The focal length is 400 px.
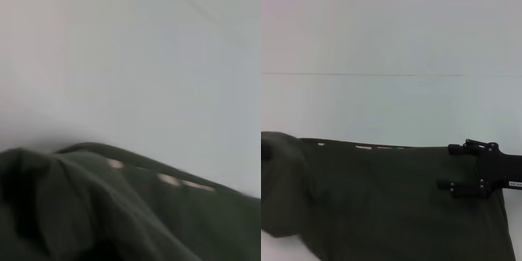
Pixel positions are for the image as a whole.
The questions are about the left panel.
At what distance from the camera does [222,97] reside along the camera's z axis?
49.4 centimetres

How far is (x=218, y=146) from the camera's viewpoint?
467 mm

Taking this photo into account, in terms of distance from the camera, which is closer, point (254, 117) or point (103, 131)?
point (103, 131)

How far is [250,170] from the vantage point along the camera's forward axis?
51.3 cm

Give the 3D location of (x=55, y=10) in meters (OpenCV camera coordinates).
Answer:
(-0.060, -0.096, 0.325)

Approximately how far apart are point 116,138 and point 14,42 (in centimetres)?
11.4

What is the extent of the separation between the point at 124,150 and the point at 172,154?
0.070m

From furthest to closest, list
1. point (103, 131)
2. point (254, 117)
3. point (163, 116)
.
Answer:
point (254, 117), point (163, 116), point (103, 131)

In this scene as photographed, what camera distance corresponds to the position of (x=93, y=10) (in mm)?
357

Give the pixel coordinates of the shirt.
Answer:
(189, 231)

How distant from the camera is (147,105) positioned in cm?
38.7

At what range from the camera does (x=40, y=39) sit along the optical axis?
30.9 centimetres

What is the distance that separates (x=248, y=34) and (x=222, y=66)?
0.103 meters

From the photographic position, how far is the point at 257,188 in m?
0.518

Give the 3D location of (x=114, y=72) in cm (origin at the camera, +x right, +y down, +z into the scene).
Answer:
(-1.5, -5.2, 36.1)

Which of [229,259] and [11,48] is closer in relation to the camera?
[11,48]

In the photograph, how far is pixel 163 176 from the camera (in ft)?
1.251

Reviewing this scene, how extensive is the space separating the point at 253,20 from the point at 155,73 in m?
0.272
